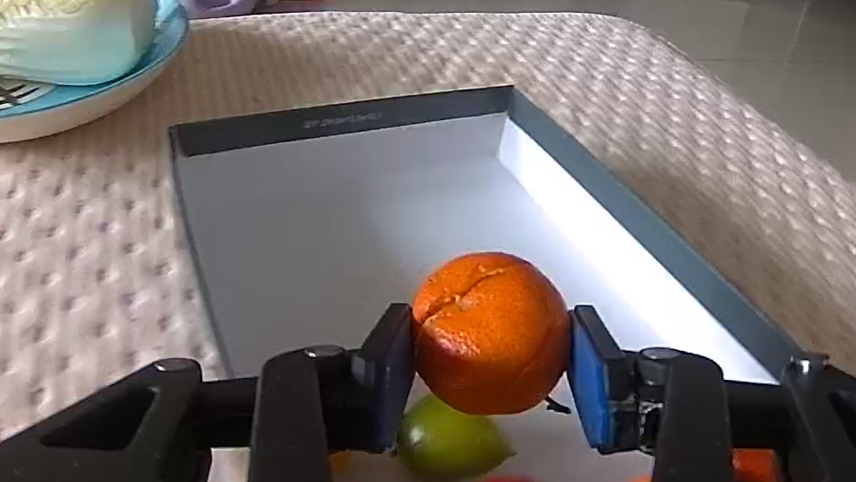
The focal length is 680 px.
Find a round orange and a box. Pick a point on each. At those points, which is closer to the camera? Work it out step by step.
Round orange: at (493, 332), depth ≈ 12.9 cm
Box: at (350, 138), depth ≈ 30.8 cm
Compare the depths: 12.9 < 30.8
Closer to the camera: round orange
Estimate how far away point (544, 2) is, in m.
2.22
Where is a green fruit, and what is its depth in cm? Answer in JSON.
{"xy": [450, 439], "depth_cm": 18.3}
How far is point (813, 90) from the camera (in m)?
2.06
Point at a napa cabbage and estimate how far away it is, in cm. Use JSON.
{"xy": [13, 11], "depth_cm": 28.9}
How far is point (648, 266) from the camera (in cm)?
27.1
